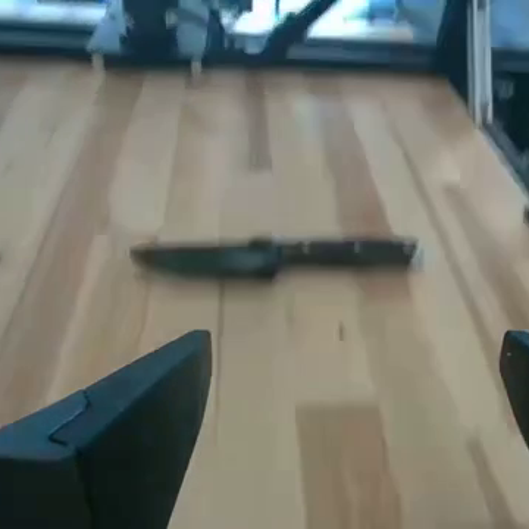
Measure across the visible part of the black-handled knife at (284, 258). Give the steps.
Physical size ≈ 19.1 cm
Edge pixels: (134, 258), (412, 258)
Apparent size = 412 − 134 = 278 px
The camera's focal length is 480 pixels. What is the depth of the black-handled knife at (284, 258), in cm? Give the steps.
Distance from the camera = focal length × physical size / apparent size = 480 × 19.1 / 278 = 33.0 cm
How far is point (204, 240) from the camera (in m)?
0.349
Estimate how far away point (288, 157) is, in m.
0.438
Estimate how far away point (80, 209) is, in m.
0.359
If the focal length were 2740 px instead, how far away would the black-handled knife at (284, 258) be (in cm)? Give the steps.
Distance from the camera = focal length × physical size / apparent size = 2740 × 19.1 / 278 = 188.3 cm
